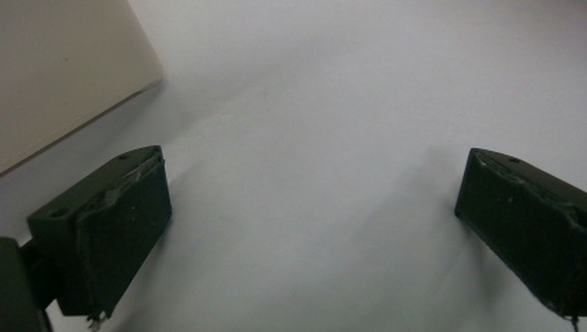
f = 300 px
Work out whether the point at x=133, y=245 or the point at x=184, y=51 is the more distant one.
point at x=184, y=51
Work out whether the point at x=119, y=202 or the point at x=421, y=201 is the more distant one.
point at x=421, y=201
Estimate depth: the point at x=504, y=151. I need it in cm. Digits only.
10.7
Looking at this photo, what's the depth of the point at x=237, y=31? I need it in cm. Digits only.
12.6
What's the spatial distance between the point at x=119, y=202 and the point at x=421, y=201? I need it in cm. Digits only.
8.6
Check whether the distance from the camera to the point at x=337, y=177 exceeds 20 centimeters. Yes or no?
no
